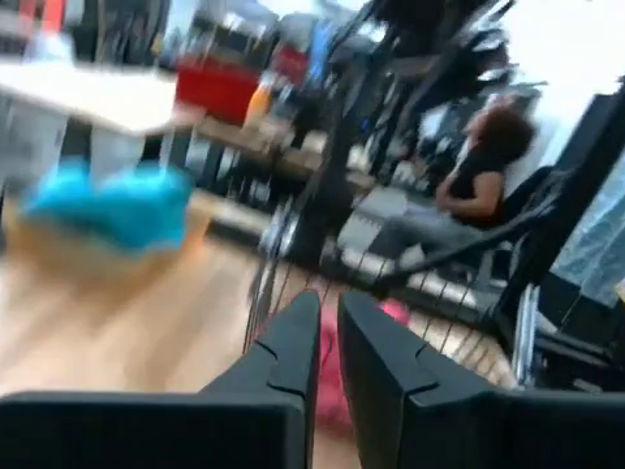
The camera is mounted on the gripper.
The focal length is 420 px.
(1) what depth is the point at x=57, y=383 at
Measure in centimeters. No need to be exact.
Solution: 36 centimetres
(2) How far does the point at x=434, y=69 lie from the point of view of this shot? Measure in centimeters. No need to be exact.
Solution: 38 centimetres
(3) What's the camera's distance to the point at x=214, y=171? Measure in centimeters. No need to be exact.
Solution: 214 centimetres
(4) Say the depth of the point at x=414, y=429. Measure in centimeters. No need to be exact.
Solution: 6 centimetres
